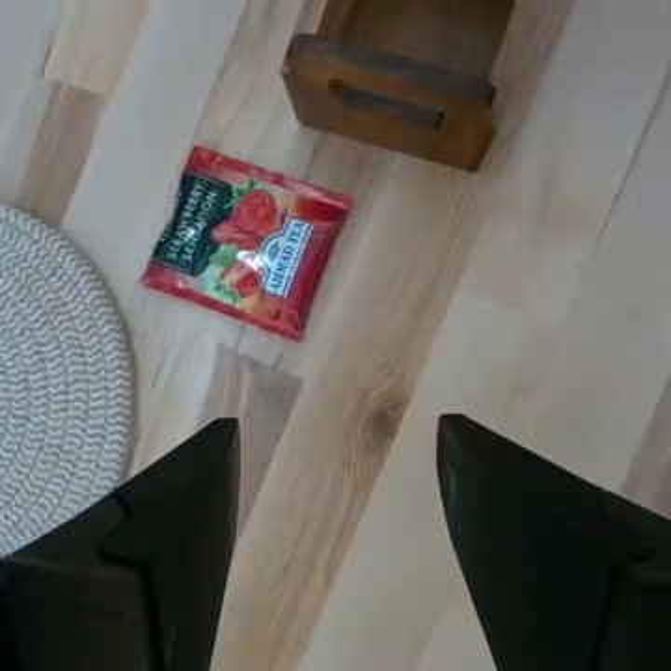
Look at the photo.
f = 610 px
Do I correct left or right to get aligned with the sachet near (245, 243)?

left

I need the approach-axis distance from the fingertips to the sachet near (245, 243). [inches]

6.3 inches

